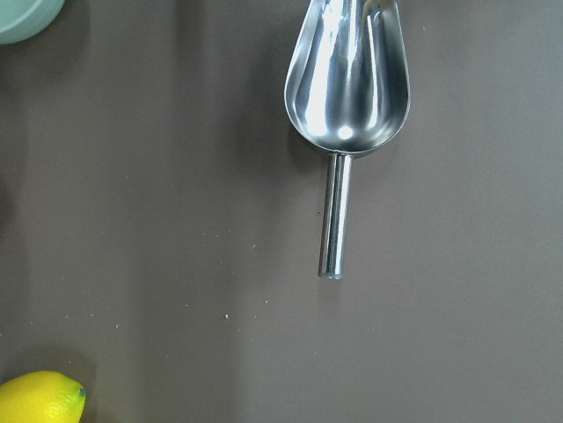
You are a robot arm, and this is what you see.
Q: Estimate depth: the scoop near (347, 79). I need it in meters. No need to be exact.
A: That's 0.33 meters.
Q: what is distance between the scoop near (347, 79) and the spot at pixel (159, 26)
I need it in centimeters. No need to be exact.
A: Close to 17 centimeters.
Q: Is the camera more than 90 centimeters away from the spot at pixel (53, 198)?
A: no
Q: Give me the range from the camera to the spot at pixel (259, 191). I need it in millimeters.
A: Roughly 355 millimeters from the viewpoint.
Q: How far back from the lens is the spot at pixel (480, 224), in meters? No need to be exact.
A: The camera is 0.35 meters from the spot at pixel (480, 224).
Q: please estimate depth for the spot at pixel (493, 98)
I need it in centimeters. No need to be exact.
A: Around 35 centimeters.
